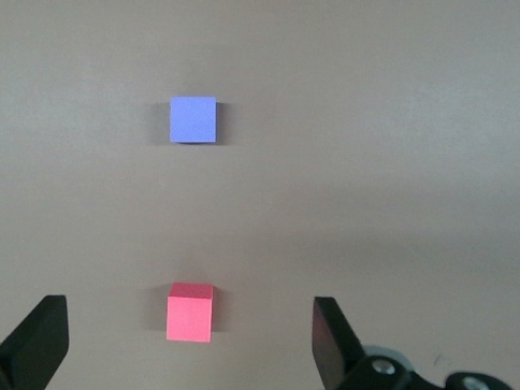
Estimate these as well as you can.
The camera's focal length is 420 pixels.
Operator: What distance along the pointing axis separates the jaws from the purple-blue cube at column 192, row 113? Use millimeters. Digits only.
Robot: 402
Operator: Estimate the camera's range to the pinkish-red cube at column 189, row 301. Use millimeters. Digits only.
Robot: 569
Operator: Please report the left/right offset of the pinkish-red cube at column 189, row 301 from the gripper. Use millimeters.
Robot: 27 to the left
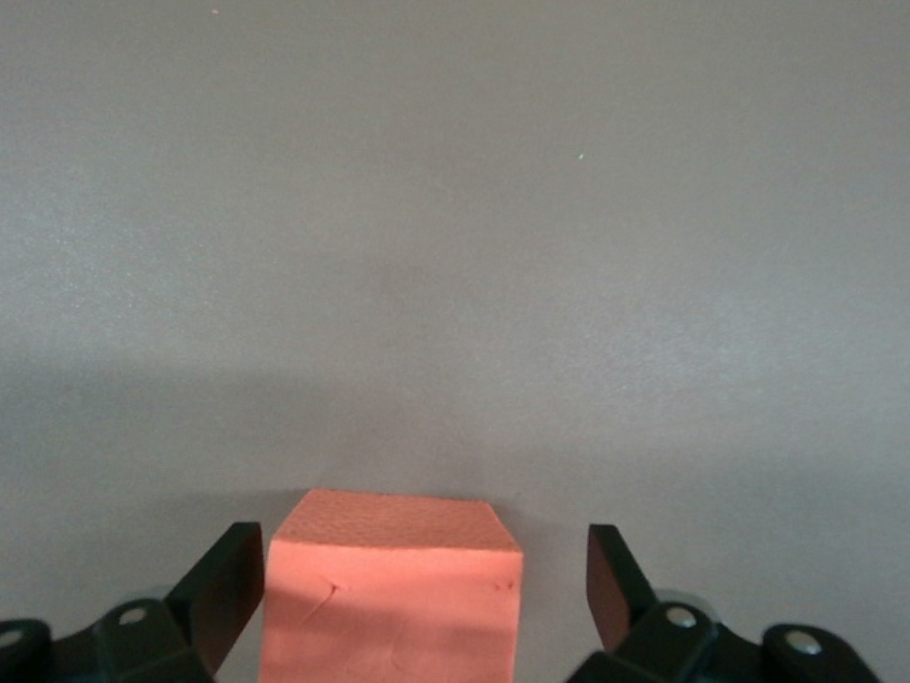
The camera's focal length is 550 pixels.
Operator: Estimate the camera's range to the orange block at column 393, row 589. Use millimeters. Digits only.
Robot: 127
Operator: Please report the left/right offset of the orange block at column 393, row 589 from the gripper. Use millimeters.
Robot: 5 to the left
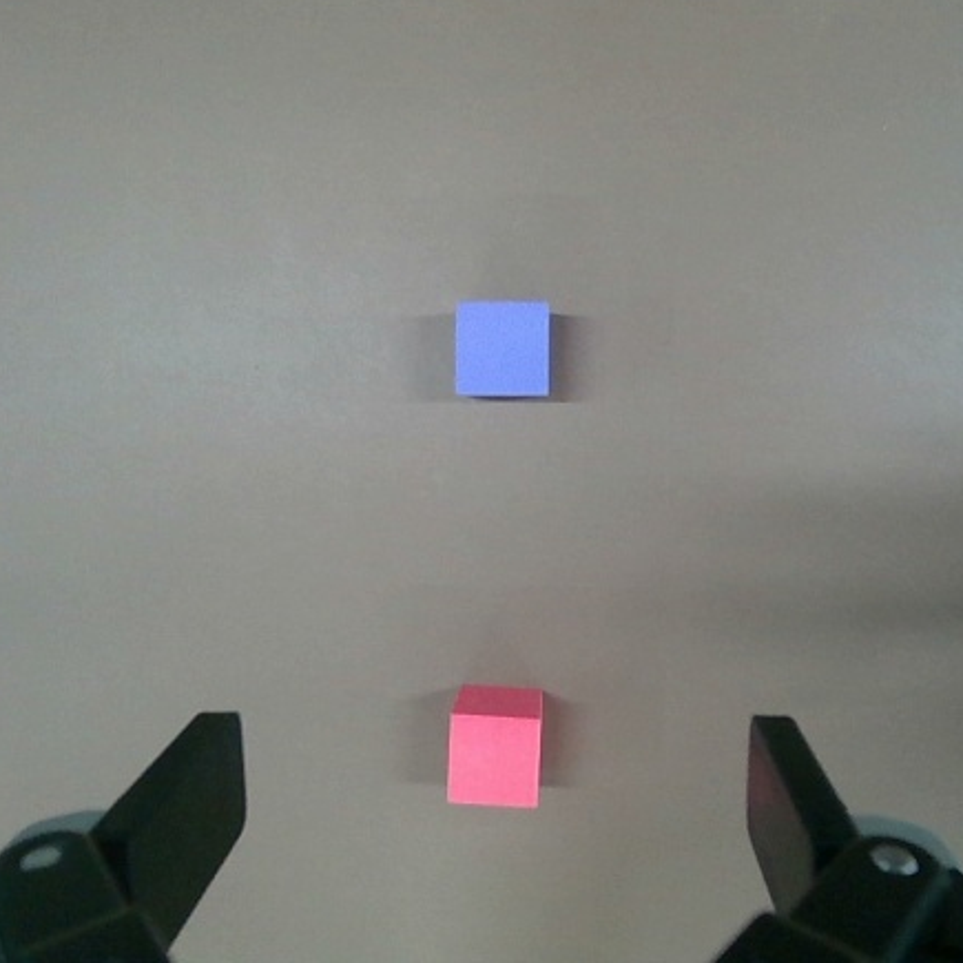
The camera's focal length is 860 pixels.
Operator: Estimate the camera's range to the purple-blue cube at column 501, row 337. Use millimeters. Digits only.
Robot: 556
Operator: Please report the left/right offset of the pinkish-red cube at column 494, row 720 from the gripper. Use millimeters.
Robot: 27 to the left
